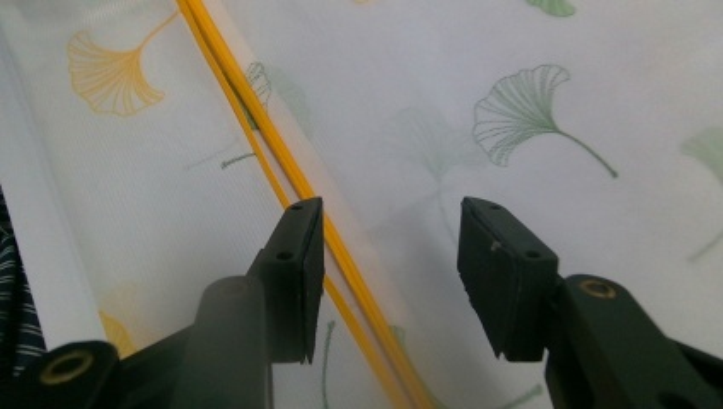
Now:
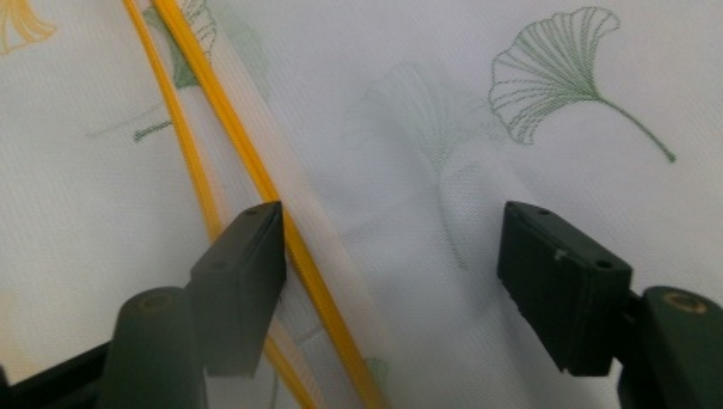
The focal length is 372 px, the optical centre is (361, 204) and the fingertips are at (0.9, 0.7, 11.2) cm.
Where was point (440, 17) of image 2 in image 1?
[435, 75]
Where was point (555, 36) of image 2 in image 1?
[520, 87]
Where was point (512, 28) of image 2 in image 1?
[489, 81]
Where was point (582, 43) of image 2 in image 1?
[541, 91]
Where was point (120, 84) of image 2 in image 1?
[208, 131]
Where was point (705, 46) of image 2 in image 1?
[637, 91]
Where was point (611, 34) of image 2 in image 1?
[563, 84]
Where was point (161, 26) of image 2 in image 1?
[230, 87]
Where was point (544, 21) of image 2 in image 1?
[513, 76]
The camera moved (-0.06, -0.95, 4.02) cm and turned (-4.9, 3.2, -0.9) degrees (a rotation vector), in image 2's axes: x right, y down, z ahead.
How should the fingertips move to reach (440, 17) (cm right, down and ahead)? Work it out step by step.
Match in image 1: (435, 75)
Lens distortion: small
With the camera's turn undone = (435, 75) rotated by (4.9, -3.2, 0.9) degrees = (418, 41)
Shift in y = 41 - 17 = 24 px
Pixels from centre = 41 - 204 = -163 px
Depth = (focal length × move down - pixels from centre × move ahead) / shift = (372 × (-0.95) - (-163) × 4.02) / 24 = (-353.4 - (-655.26)) / 24 = 301.86 / 24 = 12.6 cm
Right of the camera = (x - centre x) × depth / focal length = (440 - 361) × 12.6 / 372 = 2.7 cm
Down from the camera = (y - centre y) × depth / focal length = (17 - 204) × 12.6 / 372 = -6.3 cm
Offset = (right, down, depth) - fingertips = (2.7, -6.3, 12.6) - (0.9, 0.7, 11.2) = (1.8, -7.0, 1.4) cm
If I closed now, would that point be between the fingertips? no
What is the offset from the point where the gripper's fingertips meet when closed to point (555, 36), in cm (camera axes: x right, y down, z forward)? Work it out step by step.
Match in image 1: (520, 87)
Lens distortion: small
With the camera's turn undone = (520, 87) rotated by (4.9, -3.2, 0.9) degrees = (502, 56)
Shift in x = 502 - 555 = -53 px
Pixels from centre = 502 - 361 = 141 px
Depth = (focal length × move right - pixels from centre × move ahead) / shift = (372 × (-0.06) - 141 × 4.02) / (-53) = (-22.32 - 566.82) / (-53) = -589.14 / (-53) = 11.1 cm
Right of the camera = (x - centre x) × depth / focal length = (555 - 361) × 11.1 / 372 = 5.8 cm
Down from the camera = (y - centre y) × depth / focal length = (36 - 204) × 11.1 / 372 = -5.0 cm
Offset = (right, down, depth) - fingertips = (5.8, -5.0, 11.1) - (0.9, 0.7, 11.2) = (4.9, -5.7, -0.1) cm
If I closed now, would that point be between the fingertips? no
